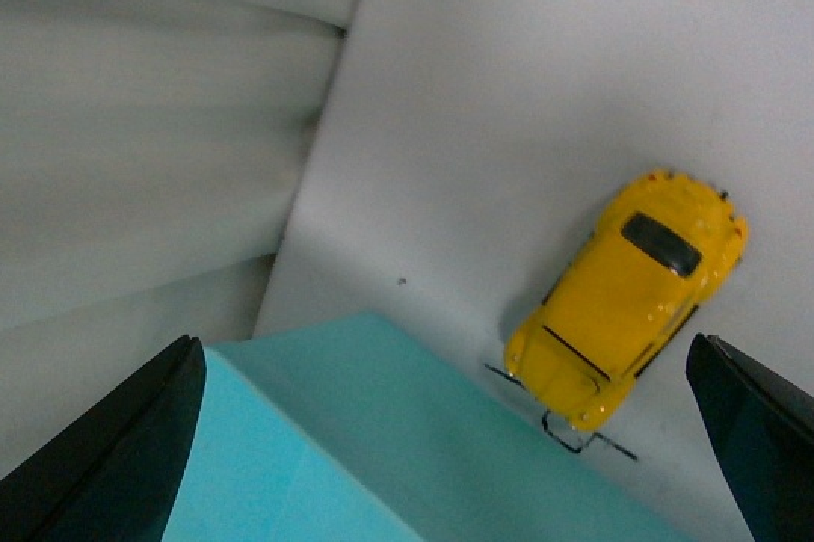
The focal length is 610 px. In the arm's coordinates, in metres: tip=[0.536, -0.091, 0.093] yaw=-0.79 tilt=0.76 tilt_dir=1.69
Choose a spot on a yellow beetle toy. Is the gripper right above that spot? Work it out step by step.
Yellow beetle toy: at (629, 292)
Going straight down, the gripper lands at: (627, 255)
Gap right in the picture ≈ 0.001 m
Gap up in the picture ≈ -0.012 m
Picture right, in the arm's axes = (cos(yaw), sin(yaw)) = (cos(-0.79), sin(-0.79)) = (0.704, -0.710)
Picture up, in the arm's axes = (-sin(yaw), cos(yaw)) = (0.710, 0.704)
Move = gap right × picture right + gap up × picture up = 0.001 × (0.704, -0.710) + (-0.012) × (0.710, 0.704) = (-0.008, -0.009) m
Target = tip + move = (0.536, -0.091) + (-0.008, -0.009) = (0.528, -0.100) m
Length of the move = √((-0.008)² + (-0.009)²) = 0.012 m
Lined up (within 0.02 m)? 0.012 < 0.02, so yes
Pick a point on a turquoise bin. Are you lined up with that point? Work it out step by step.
Turquoise bin: at (384, 461)
Going straight down, the gripper lands at: (627, 255)
Gap right in the picture ≈ -0.059 m
Gap up in the picture ≈ -0.068 m
Picture right, in the arm's axes = (cos(yaw), sin(yaw)) = (cos(-0.79), sin(-0.79)) = (0.704, -0.710)
Picture up, in the arm's axes = (-sin(yaw), cos(yaw)) = (0.710, 0.704)
Move = gap right × picture right + gap up × picture up = -0.059 × (0.704, -0.710) + (-0.068) × (0.710, 0.704) = (-0.090, -0.006) m
Target = tip + move = (0.536, -0.091) + (-0.090, -0.006) = (0.446, -0.097) m
Length of the move = √((-0.090)² + (-0.006)²) = 0.090 m
Lined up (within 0.02 m)? 0.090 ≥ 0.02, so no
